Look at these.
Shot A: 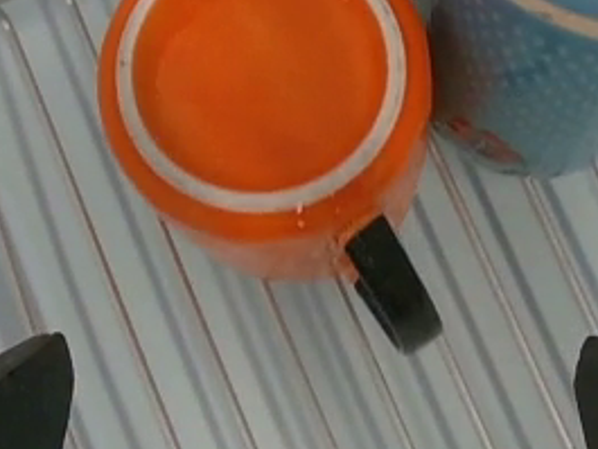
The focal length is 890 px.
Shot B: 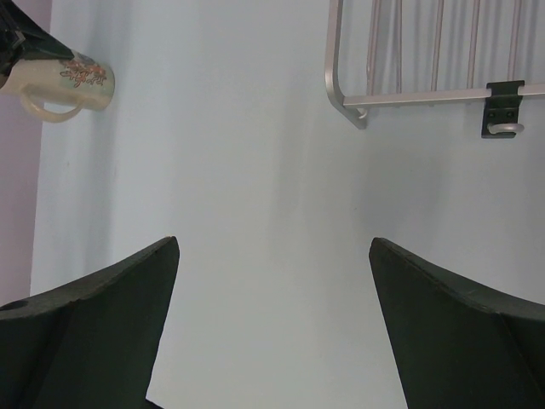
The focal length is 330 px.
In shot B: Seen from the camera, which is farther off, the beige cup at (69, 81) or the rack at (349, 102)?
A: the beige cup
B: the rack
A
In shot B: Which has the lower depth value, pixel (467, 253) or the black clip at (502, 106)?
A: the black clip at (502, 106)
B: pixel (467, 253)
A
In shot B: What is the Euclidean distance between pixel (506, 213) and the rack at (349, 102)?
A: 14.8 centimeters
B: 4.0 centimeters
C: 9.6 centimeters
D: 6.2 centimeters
A
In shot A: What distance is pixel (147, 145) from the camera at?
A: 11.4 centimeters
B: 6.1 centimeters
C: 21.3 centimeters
C
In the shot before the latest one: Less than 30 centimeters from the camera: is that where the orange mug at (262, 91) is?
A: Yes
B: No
A
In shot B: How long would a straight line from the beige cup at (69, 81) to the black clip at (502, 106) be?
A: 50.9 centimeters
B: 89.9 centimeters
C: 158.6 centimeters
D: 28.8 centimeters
A
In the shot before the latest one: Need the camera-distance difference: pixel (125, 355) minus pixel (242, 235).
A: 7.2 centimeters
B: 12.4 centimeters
B
